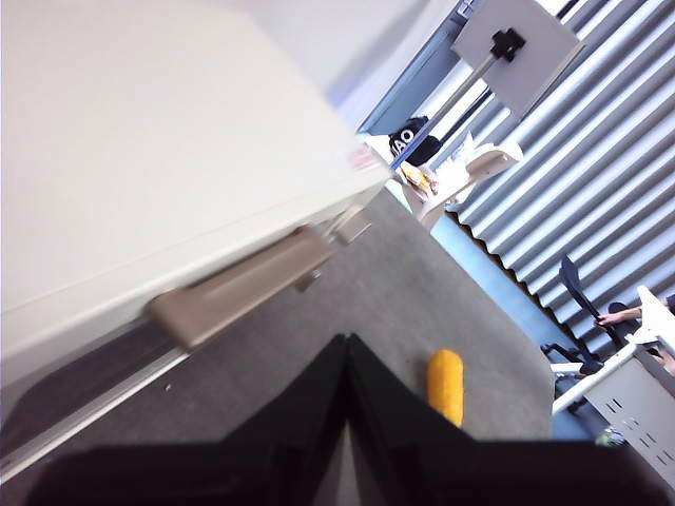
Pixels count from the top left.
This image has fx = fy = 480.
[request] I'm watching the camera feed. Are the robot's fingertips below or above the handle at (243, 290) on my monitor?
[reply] below
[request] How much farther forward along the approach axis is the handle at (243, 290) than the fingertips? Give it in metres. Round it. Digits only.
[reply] 0.11
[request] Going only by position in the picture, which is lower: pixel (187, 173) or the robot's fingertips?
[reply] the robot's fingertips
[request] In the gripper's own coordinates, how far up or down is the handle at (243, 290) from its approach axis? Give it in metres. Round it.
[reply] down: 0.03
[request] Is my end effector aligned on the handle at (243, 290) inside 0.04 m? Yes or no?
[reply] no
